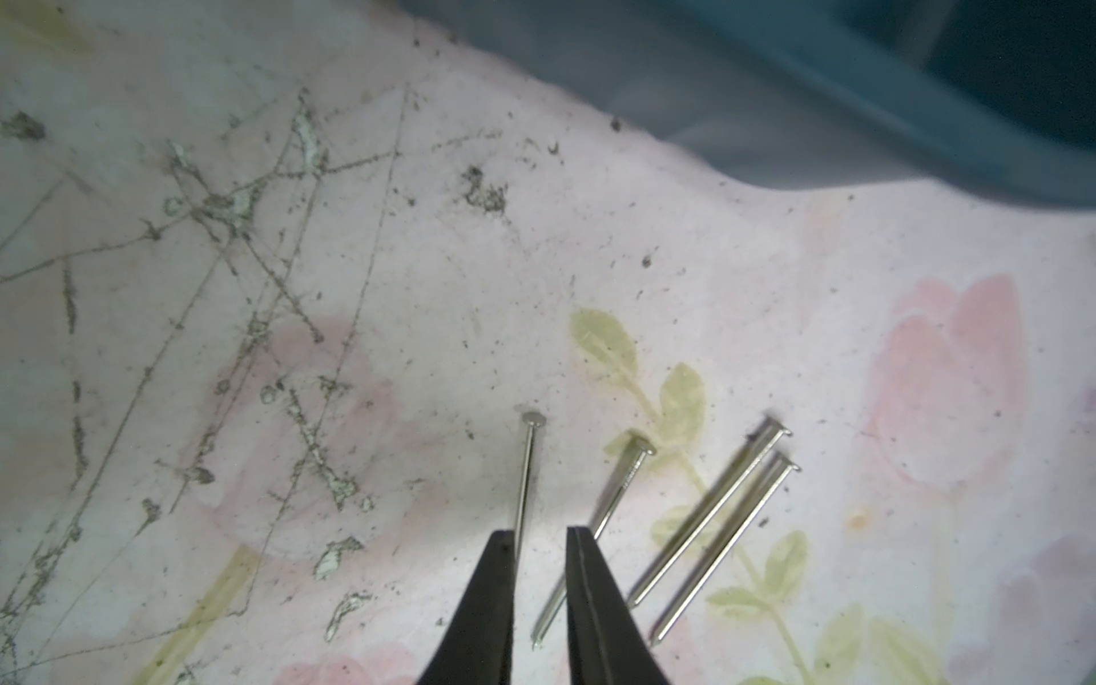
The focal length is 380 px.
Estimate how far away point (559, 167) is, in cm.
10.2
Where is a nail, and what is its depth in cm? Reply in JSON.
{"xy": [774, 431], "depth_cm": 11.6}
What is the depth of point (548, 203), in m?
0.10
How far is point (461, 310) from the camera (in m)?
0.11
